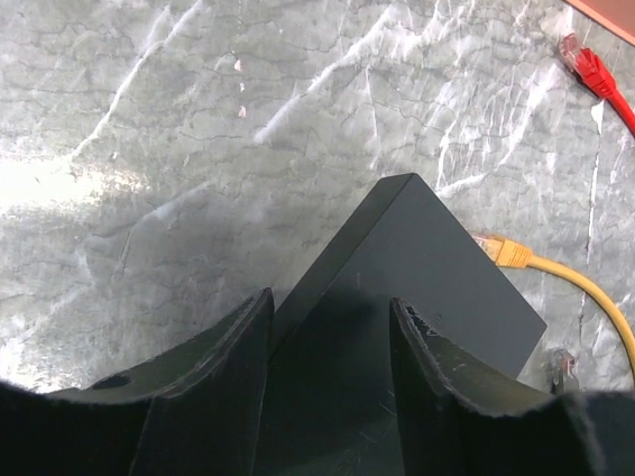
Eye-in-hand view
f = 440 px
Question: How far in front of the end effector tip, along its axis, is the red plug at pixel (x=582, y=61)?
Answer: 141 millimeters from the fingertips.

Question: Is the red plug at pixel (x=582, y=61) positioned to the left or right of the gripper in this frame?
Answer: The red plug at pixel (x=582, y=61)? right.

